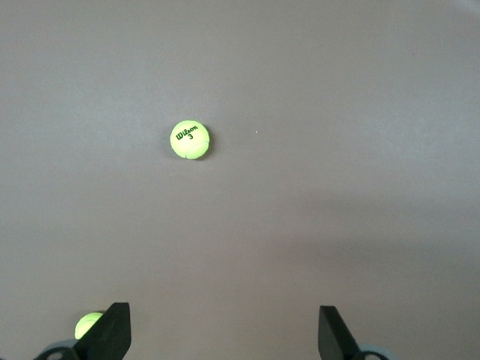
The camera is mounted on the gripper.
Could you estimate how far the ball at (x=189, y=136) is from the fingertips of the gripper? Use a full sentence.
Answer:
The gap between the jaw tips and the ball at (x=189, y=136) is about 43.4 cm.
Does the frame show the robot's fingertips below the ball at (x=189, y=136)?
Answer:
Yes.
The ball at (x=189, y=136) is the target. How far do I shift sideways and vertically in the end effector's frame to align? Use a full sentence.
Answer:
It's 8.5 cm left and 14.1 cm up in the gripper's frame.
